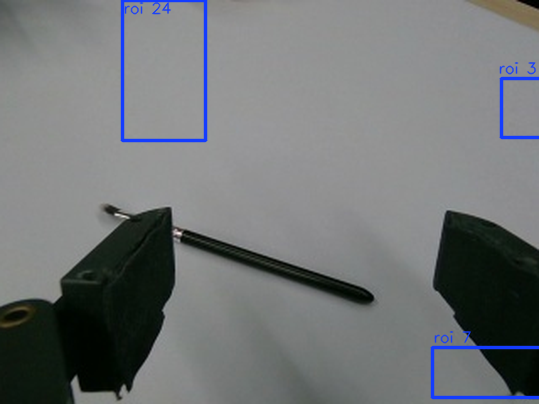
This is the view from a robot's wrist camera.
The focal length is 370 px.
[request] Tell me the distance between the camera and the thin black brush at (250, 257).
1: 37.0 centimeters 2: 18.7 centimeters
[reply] 2: 18.7 centimeters
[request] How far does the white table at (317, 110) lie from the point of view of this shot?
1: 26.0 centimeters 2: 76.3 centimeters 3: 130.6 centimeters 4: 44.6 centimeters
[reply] 1: 26.0 centimeters
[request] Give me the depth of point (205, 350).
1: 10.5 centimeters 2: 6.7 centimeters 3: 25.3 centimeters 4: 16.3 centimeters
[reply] 4: 16.3 centimeters
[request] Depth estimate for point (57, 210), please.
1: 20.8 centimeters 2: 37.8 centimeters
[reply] 1: 20.8 centimeters
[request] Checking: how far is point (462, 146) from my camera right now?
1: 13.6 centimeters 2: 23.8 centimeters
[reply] 2: 23.8 centimeters
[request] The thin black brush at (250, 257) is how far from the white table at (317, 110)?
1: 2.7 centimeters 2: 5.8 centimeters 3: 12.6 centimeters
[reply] 3: 12.6 centimeters
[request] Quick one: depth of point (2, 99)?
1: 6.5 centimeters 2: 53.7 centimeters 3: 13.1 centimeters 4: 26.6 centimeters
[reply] 4: 26.6 centimeters
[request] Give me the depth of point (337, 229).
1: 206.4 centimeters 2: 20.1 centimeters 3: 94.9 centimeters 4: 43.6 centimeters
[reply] 2: 20.1 centimeters
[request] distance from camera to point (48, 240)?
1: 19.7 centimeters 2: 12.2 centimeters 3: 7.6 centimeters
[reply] 1: 19.7 centimeters
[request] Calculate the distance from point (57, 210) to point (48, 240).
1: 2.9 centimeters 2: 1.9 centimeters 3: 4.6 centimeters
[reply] 2: 1.9 centimeters
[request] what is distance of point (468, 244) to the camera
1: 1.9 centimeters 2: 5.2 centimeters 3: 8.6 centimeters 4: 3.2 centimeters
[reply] 3: 8.6 centimeters
